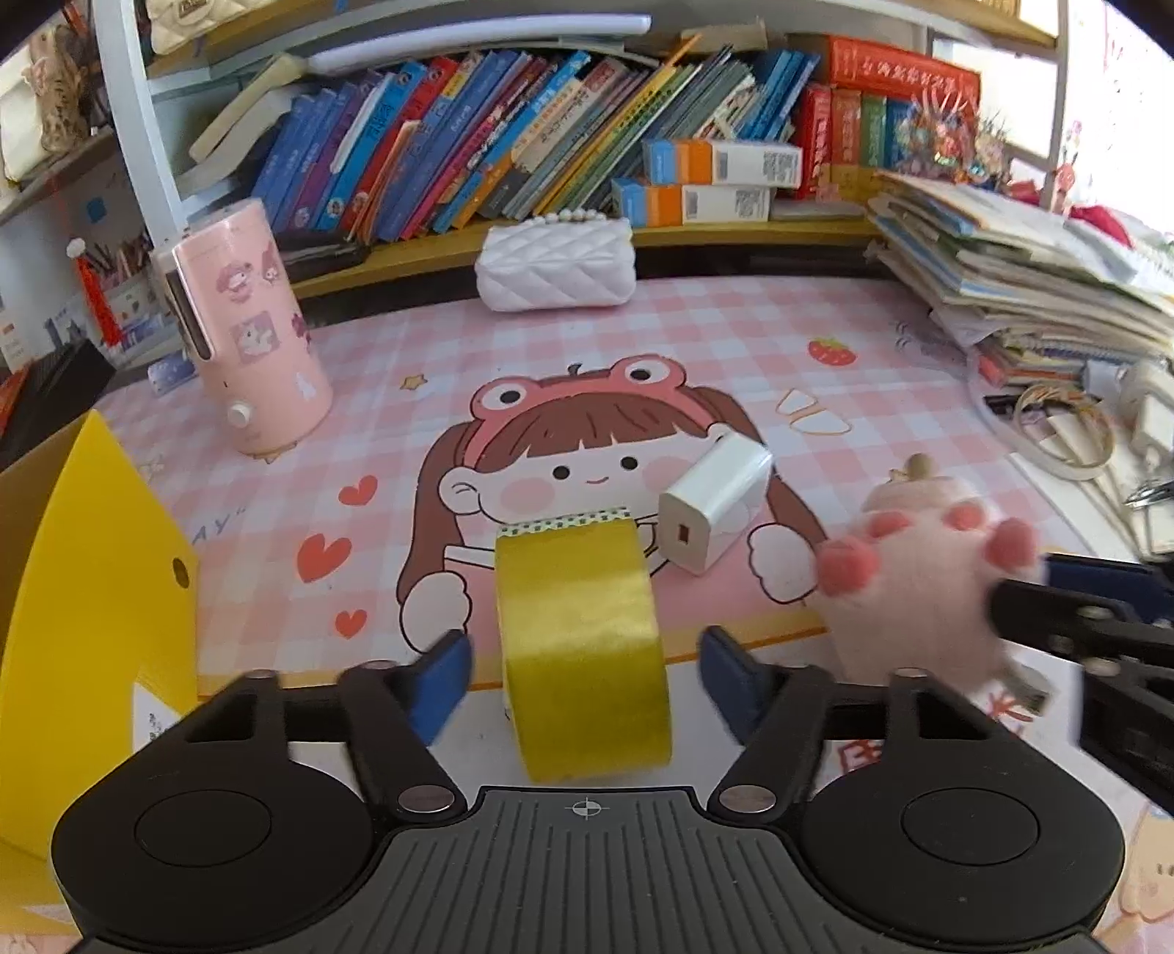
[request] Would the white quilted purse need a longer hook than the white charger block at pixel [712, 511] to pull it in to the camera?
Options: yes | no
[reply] yes
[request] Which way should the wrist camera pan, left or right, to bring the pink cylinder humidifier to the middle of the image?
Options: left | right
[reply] left
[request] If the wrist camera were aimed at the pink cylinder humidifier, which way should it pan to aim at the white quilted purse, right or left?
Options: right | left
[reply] right
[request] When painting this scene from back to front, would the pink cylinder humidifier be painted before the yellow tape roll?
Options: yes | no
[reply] yes
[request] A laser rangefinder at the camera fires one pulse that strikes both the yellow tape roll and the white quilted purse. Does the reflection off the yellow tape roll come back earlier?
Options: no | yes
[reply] yes
